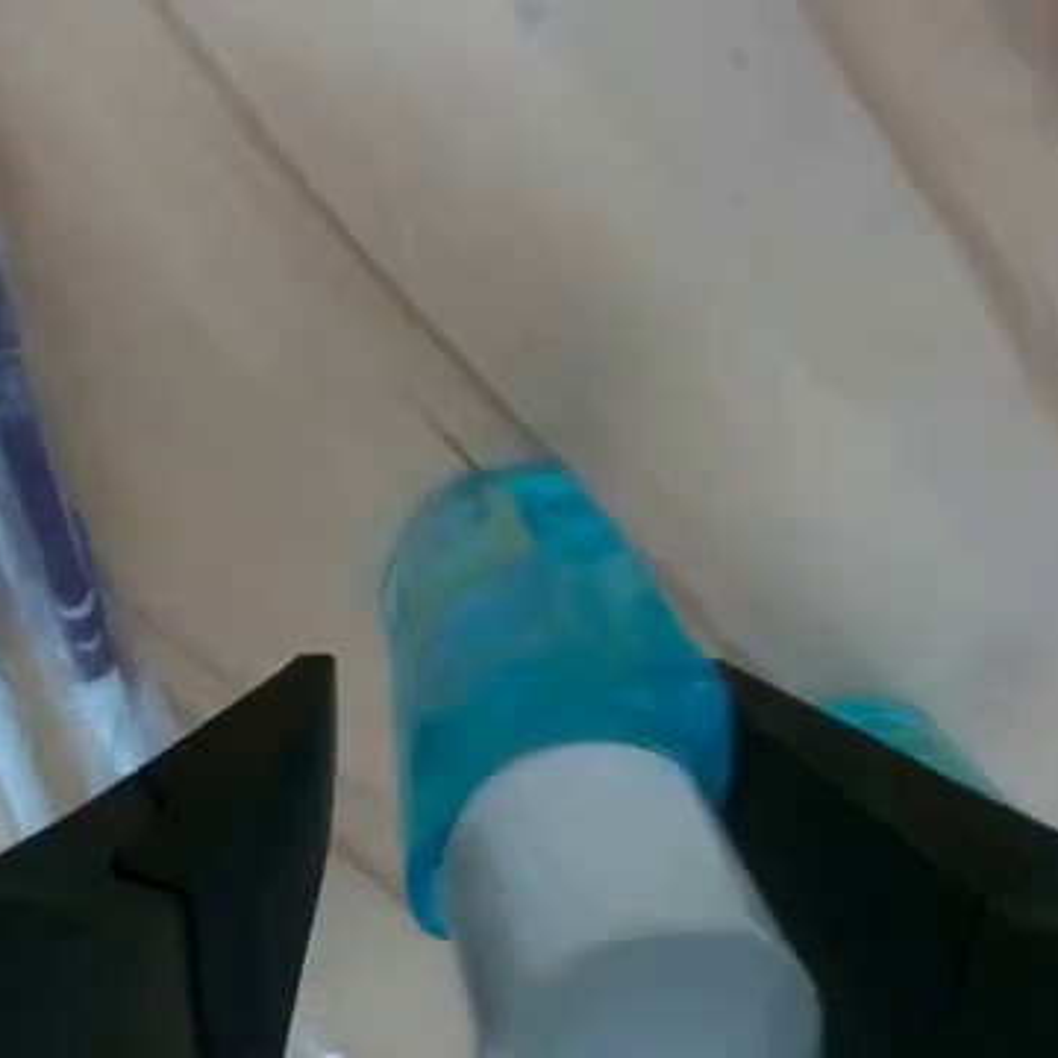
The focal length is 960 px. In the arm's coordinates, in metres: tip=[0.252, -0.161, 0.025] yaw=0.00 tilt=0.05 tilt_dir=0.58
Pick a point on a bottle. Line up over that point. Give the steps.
Bottle: pixel (580, 883)
Spot straight below the gripper: (480, 572)
Gap right in the picture ≈ -0.003 m
Gap up in the picture ≈ 0.011 m (as if seen from straight overhead; perspective puts the point's pixel below the landing spot)
Picture right, in the arm's axes = (cos(yaw), sin(yaw)) = (cos(0.00), sin(0.00)) = (1.000, 0.000)
Picture up, in the arm's axes = (-sin(yaw), cos(yaw)) = (0.000, 1.000)
Move = gap right * picture right + gap up * picture up = -0.003 * (1.000, 0.000) + 0.011 * (0.000, 1.000) = (-0.003, 0.011) m
Target = tip + move = (0.252, -0.161) + (-0.003, 0.011) = (0.249, -0.150) m
Length of the move = sqrt((-0.003)^2 + 0.011^2) = 0.011 m
Lined up already (within 0.02 m)? 0.011 < 0.02, so yes
